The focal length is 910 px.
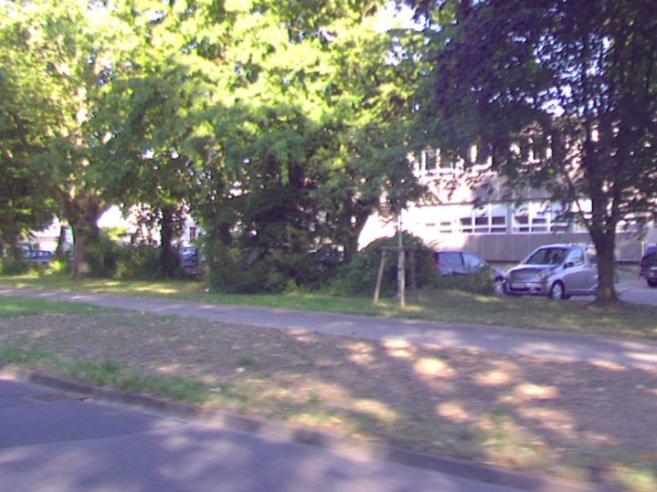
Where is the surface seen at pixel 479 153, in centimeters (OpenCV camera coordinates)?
(282, -167, 1674)

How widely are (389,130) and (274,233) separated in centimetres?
478

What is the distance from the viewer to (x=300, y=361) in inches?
591

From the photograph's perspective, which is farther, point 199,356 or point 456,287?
point 456,287

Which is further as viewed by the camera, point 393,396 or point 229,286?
point 229,286

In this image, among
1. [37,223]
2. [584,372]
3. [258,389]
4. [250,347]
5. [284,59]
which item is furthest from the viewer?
[37,223]

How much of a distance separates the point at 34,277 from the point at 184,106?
97.2 feet

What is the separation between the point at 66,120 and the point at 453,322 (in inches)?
656

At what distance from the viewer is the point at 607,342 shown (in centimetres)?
1886

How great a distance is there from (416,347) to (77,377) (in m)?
6.45

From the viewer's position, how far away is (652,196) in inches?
676

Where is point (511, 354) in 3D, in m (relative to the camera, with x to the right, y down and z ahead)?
(3.24, 1.87, 15.88)

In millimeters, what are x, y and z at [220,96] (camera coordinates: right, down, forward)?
(-3250, -4528, 28886)

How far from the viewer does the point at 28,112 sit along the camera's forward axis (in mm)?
33274

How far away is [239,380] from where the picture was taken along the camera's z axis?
41.4ft

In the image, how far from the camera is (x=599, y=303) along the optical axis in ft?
84.6

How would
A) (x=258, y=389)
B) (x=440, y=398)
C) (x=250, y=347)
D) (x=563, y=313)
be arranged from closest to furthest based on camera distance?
(x=440, y=398)
(x=258, y=389)
(x=250, y=347)
(x=563, y=313)

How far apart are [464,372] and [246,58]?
55.0ft

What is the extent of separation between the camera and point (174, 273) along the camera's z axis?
1551 inches

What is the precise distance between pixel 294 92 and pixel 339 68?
448 cm

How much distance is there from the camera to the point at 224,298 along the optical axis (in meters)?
28.5

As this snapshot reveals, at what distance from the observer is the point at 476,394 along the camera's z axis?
10.9 meters

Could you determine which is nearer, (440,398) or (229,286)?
(440,398)
